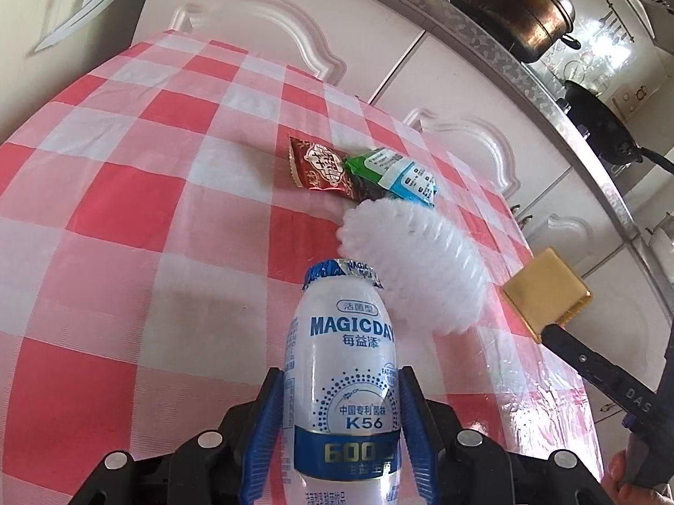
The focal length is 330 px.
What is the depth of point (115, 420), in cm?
9.3
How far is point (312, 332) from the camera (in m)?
0.108
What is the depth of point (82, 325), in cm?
10.2
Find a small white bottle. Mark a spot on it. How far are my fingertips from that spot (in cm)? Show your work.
Where the fingertips would meet: pixel (344, 379), depth ≈ 13.1 cm
Small white bottle: pixel (340, 397), depth ≈ 9.5 cm
Forward = object depth − fingertip depth = 9.5 − 13.1 = -3.6 cm
Right of the fingertips ≈ -0.1 cm
Down from the fingertips ≈ -0.4 cm
Straight-line distance = √(forward² + right² + down²) = √((-3.6)² + (-0.1)² + (-0.4)²) = 3.6 cm
